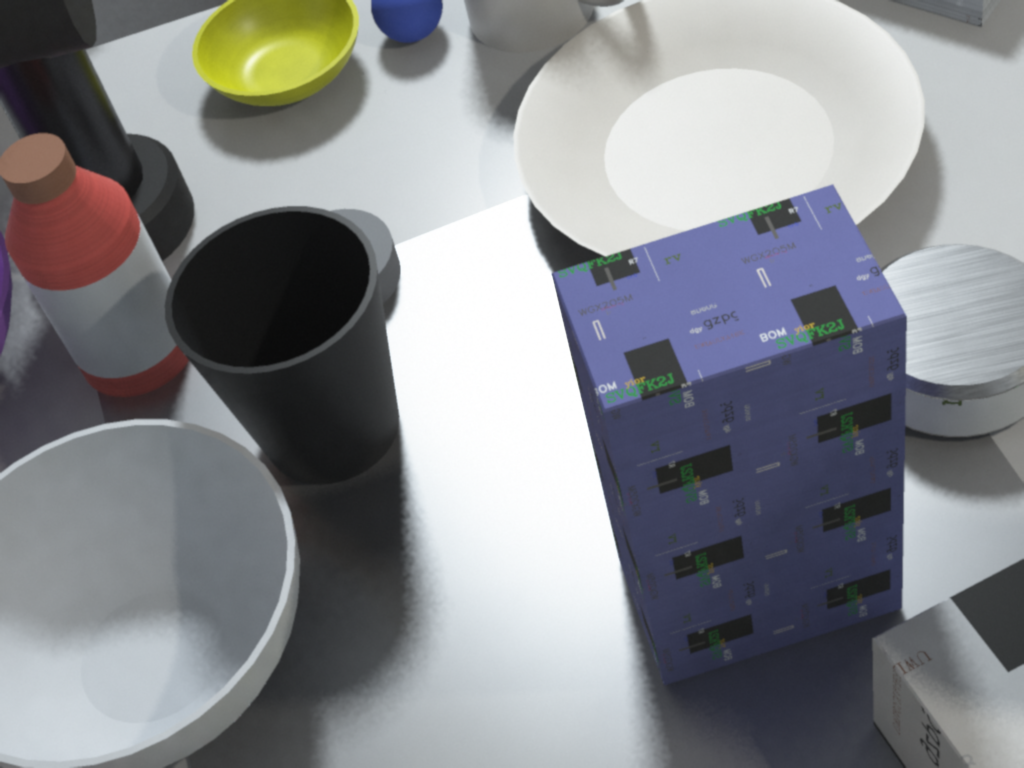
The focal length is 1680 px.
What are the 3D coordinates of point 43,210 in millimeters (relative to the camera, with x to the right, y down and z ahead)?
(-203, -75, 727)

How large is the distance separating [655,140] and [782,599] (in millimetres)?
294

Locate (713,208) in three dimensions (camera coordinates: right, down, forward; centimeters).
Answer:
(9.8, -8.5, 81.1)

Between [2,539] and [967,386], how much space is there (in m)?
0.410

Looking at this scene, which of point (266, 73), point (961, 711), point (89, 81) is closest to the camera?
point (961, 711)

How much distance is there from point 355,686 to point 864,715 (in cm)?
20.5

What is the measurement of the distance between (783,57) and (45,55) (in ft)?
1.200

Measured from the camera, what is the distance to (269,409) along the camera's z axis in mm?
696

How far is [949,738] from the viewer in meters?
0.559

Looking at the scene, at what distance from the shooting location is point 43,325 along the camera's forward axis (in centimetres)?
85.1

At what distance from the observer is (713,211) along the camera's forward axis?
81.0cm

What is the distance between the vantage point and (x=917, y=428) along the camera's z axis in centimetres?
71.2

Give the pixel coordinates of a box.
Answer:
(746, 428)

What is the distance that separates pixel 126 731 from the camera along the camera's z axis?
2.264 ft

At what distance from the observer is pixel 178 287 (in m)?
0.709

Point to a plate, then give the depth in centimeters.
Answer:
(714, 117), 84.9 centimeters

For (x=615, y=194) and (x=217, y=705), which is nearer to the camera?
(x=217, y=705)

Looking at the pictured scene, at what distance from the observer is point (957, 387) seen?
686 millimetres

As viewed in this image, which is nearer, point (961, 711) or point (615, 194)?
point (961, 711)
